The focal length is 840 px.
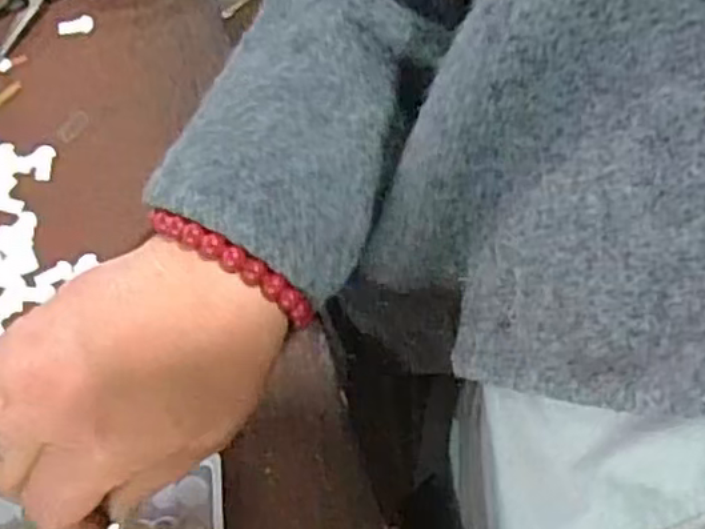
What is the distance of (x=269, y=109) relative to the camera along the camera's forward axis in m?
0.291

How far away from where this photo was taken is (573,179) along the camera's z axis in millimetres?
226

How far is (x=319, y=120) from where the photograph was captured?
0.287 metres

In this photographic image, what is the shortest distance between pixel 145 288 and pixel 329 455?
122mm

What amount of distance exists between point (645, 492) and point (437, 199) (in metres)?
0.123

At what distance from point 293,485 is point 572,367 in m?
0.173

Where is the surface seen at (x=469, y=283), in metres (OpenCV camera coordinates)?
(0.038, 0.007, 0.273)

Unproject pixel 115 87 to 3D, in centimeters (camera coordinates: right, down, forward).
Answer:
(-11.9, -8.7, 43.5)

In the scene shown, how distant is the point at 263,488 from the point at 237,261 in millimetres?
124

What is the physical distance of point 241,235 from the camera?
0.272 m

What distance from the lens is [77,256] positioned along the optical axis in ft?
1.301

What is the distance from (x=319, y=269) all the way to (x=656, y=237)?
4.84 inches

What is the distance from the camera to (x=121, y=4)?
45.1cm

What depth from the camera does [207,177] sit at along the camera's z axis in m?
0.282

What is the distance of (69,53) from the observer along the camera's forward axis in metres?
0.442

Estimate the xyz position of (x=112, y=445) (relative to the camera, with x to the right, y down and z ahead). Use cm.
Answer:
(-7.5, 5.8, 26.1)

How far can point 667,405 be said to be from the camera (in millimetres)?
183
